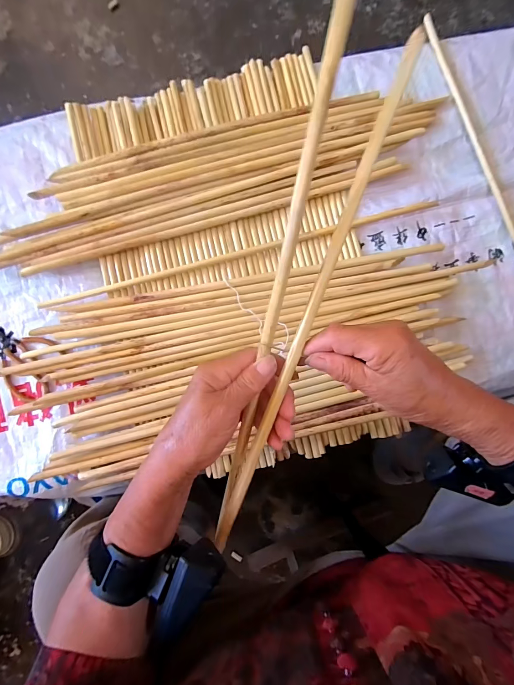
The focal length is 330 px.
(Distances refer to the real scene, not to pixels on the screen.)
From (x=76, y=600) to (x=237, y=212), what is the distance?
0.405 meters

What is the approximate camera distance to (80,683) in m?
0.211

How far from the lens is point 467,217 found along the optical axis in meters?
0.439

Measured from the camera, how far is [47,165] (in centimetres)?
43.0

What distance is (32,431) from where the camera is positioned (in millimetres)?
402

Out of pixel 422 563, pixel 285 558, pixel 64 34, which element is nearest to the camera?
pixel 422 563

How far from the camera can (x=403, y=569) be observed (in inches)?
10.66

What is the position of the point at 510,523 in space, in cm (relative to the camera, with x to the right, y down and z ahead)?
(24.3, 17.4, 31.5)

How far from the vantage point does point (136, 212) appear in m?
0.403

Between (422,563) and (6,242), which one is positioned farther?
(6,242)

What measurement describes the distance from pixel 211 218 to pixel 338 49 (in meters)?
0.241

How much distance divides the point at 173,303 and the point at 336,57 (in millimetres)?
274

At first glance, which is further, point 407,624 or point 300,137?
point 300,137

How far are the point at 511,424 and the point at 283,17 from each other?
0.918 m

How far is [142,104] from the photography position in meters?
0.434

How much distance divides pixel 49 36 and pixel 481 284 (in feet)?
3.252

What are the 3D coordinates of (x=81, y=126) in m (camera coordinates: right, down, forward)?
(-0.217, -0.265, 0.422)

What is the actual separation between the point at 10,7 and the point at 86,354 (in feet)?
2.880

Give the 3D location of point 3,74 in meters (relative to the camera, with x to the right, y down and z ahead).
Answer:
(-0.547, -0.576, 0.742)

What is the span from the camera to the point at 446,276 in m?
0.411

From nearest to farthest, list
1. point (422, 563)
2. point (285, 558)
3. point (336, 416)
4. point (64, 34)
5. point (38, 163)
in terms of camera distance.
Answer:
point (422, 563), point (336, 416), point (38, 163), point (285, 558), point (64, 34)

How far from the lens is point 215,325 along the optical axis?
1.335 feet

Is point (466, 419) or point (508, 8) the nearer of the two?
point (466, 419)
